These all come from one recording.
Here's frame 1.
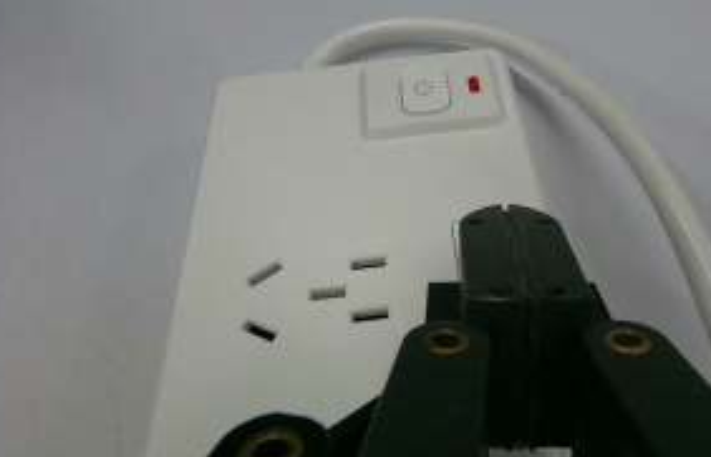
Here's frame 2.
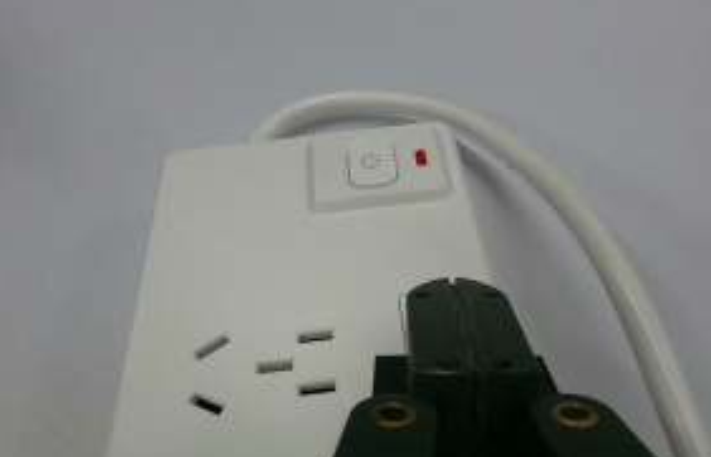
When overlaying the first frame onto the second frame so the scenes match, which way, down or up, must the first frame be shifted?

down

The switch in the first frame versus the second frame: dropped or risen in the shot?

risen

